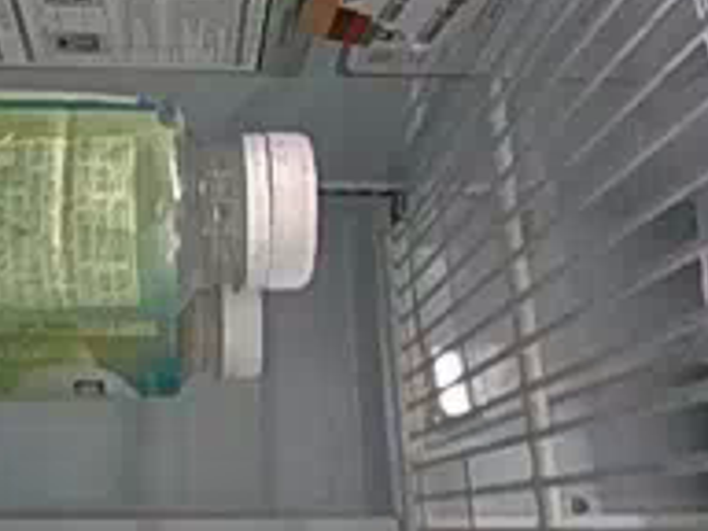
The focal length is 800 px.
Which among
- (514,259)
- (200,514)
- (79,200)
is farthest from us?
(200,514)

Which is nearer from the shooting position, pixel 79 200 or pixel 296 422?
pixel 79 200

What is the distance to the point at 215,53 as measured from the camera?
0.35 m

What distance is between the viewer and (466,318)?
39.2cm

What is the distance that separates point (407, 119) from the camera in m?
0.42

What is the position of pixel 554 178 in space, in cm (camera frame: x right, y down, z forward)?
(7.3, -3.3, 31.2)

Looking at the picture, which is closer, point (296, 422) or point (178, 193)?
point (178, 193)

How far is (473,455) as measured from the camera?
1.216 feet

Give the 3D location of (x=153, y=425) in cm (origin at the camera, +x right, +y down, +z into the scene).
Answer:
(-11.9, 9.4, 46.2)

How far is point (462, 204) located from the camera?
1.288 ft

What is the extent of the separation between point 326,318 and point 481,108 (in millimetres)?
182

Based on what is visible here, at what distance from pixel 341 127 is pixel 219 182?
234 millimetres

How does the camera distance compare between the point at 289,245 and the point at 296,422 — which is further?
the point at 296,422

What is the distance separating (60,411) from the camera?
45.3 centimetres

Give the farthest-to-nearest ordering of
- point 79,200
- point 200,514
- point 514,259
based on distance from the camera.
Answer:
point 200,514, point 514,259, point 79,200

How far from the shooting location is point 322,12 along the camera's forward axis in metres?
0.32

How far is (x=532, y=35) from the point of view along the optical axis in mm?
319

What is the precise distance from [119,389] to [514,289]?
162mm

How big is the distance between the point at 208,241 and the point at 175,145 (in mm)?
25

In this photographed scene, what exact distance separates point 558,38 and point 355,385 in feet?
0.84

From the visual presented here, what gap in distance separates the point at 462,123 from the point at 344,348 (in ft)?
0.56

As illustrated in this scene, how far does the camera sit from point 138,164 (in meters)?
0.18

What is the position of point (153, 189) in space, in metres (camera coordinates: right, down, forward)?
(-0.046, -0.017, 0.179)
